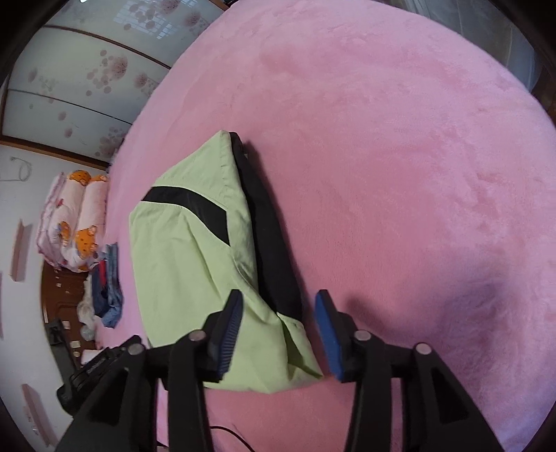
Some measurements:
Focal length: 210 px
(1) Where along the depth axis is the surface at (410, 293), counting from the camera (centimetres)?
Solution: ~11.2 cm
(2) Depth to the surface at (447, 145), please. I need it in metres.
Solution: ~0.103 m
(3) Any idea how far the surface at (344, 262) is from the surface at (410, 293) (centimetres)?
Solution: ~5.0 cm
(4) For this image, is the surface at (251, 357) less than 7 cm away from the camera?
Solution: No
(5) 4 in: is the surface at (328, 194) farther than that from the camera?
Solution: Yes
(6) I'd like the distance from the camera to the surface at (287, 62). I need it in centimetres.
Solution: ~21.0 cm
